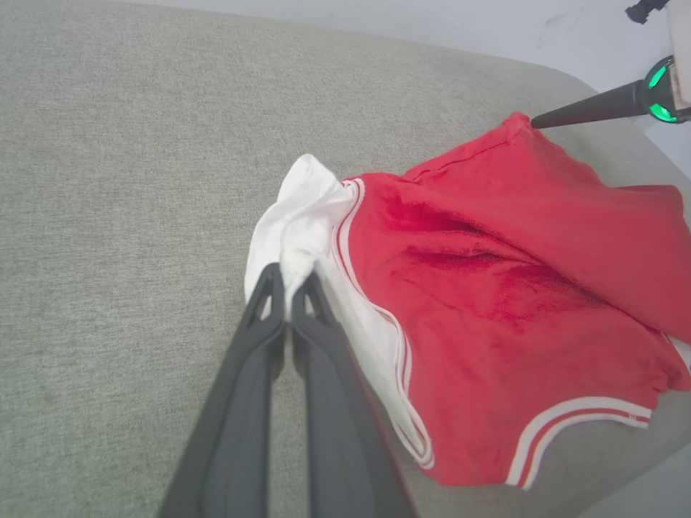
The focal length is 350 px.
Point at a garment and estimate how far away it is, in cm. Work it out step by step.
Location: (528, 272)
Endpoints: (457, 147), (598, 419)
Apparent size = √((598 - 457)² + (419 - 147)²) = 306 px
Real size ≈ 22.2 cm
Depth = focal length · real size / apparent size = 350 · 22.2 / 306 = 25.4 cm
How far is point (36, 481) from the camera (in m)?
0.136
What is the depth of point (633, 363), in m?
0.249
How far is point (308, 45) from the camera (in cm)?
36.6
